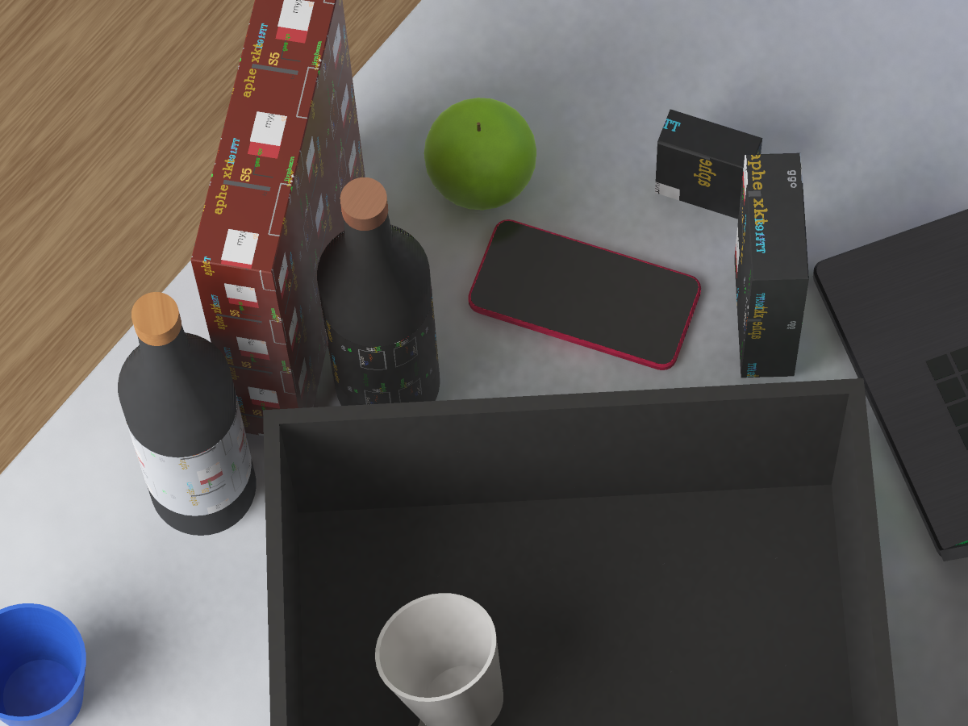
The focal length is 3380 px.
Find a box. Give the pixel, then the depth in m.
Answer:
[278, 202], 2.174 m

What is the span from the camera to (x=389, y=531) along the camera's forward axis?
7.841 ft

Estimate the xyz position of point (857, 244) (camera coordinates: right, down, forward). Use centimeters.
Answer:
(27.4, -8.6, 247.3)

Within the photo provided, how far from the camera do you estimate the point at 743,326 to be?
238.7 centimetres

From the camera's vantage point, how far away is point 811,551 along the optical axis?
237.6 cm

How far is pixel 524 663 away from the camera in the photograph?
2.349 meters

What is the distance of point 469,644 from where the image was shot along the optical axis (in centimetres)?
230.2

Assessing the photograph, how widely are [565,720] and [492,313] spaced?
311 millimetres

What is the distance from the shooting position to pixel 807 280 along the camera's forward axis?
227.9cm

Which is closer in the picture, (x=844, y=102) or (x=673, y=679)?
(x=673, y=679)

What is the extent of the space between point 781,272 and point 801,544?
215mm

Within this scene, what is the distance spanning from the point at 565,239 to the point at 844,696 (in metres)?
0.396

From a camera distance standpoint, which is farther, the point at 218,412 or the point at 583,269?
the point at 583,269

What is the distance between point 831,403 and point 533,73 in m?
0.418

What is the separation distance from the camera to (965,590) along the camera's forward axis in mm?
2365

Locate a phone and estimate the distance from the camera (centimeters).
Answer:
(585, 294), 245.3 centimeters

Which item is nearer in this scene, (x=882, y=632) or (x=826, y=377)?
(x=882, y=632)

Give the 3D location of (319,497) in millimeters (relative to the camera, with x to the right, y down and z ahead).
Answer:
(-116, 94, 2371)

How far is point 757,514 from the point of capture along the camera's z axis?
7.836ft
